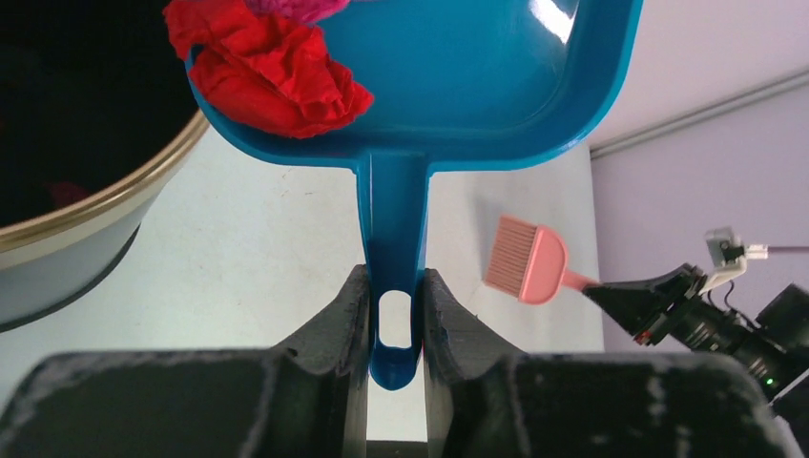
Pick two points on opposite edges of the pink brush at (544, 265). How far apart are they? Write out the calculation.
True size ≈ 11.1 cm
Opposite edges: (533, 303), (554, 231)
Apparent size = √((554 - 533)² + (303 - 231)²) = 75 px
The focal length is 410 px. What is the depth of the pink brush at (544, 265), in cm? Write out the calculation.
Distance from the camera = focal length · true size / apparent size = 410 · 11.1 / 75 = 60.7 cm
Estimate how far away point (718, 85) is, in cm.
75.5
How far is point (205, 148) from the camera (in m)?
0.412
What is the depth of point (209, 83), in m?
0.104
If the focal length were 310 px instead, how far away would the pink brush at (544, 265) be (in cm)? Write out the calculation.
Distance from the camera = focal length · true size / apparent size = 310 · 11.1 / 75 = 45.9 cm
